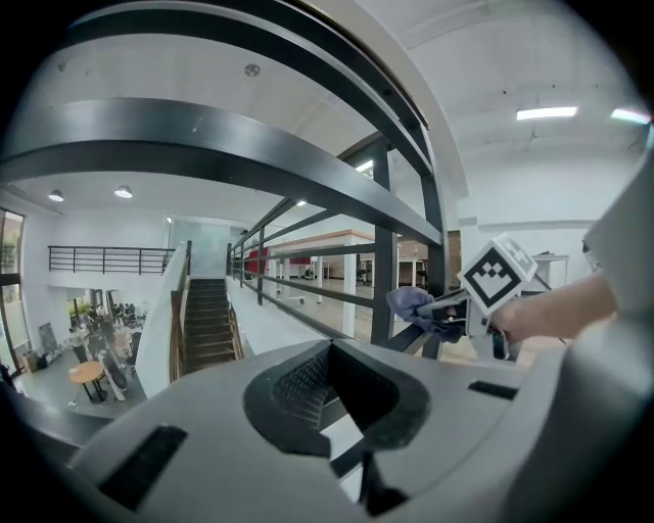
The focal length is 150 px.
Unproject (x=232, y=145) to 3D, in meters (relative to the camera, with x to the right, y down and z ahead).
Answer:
(-0.129, -0.157, 0.156)

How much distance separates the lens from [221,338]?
3.246 meters

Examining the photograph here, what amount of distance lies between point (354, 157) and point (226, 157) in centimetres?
50.0

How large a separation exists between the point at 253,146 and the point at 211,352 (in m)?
4.448

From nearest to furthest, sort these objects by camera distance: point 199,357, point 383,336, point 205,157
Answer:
point 205,157, point 383,336, point 199,357

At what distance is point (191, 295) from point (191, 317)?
0.834m

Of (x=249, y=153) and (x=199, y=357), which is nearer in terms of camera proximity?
(x=249, y=153)

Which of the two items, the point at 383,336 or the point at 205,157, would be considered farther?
the point at 383,336

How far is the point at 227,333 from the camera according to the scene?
11.285 ft

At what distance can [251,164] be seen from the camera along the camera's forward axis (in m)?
0.159

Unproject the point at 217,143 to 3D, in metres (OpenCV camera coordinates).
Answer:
(-0.156, -0.167, 0.154)

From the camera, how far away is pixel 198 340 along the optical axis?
2.893 metres

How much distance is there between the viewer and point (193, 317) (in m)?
3.291

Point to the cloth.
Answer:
[414, 303]

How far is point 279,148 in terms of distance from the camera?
161 millimetres

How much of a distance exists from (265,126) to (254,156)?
54mm

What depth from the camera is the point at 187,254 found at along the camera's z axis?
4.032 metres

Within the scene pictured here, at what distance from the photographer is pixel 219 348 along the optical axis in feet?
9.894
